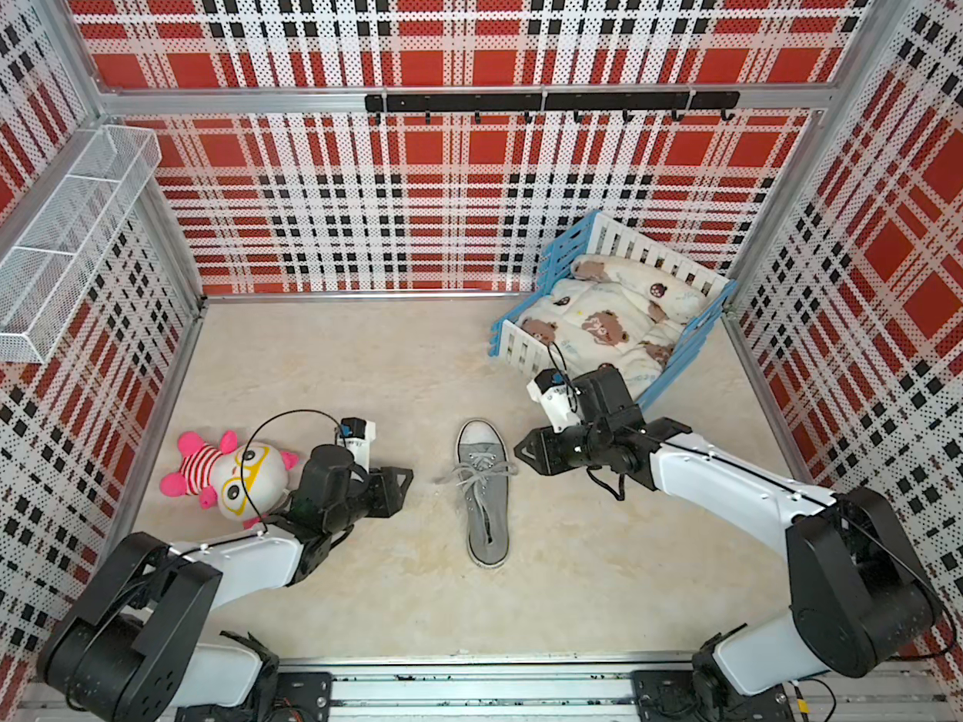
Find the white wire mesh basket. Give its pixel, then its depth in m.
(19, 314), 0.698 m
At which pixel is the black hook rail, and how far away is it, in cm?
(426, 101), 89.3 cm
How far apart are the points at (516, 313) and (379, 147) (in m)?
0.397
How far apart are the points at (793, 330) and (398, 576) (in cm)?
84.9
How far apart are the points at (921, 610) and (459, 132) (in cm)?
87.2
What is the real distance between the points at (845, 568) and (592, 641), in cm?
44.6
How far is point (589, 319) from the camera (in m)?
1.049
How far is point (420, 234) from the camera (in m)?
1.185
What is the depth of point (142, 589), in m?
0.493
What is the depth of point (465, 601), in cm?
83.6
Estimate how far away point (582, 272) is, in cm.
113.8
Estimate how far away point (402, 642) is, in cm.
80.3
